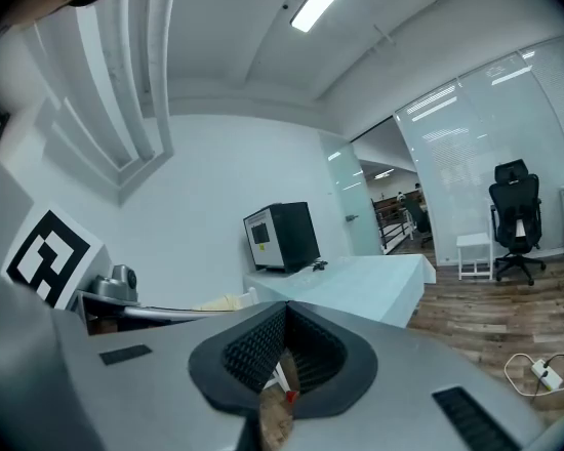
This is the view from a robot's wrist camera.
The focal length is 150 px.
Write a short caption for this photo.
Gripper's view of a bright white office
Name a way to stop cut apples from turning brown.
Toss them in lemon juice
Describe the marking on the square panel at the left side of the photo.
It has a blocky black-and-white pattern, like a fiducial marker, with a white border.
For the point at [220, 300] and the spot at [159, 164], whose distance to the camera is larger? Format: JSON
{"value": "spot at [159, 164]"}
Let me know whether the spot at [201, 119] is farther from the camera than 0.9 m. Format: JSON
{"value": true}
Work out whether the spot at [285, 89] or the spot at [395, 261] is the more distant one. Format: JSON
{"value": "spot at [285, 89]"}
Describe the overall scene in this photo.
This is a wide-angle, distorted view of an office or lab-like room with white walls, a wood-look floor and glass partitions. A black box-shaped device with a light front panel sits near a white table, and a black office chair stands by the glass on the right. Part of the grey gripper fills the foreground, and an open doorway leads to another area.
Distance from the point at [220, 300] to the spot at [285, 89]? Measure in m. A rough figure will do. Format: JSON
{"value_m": 3.2}
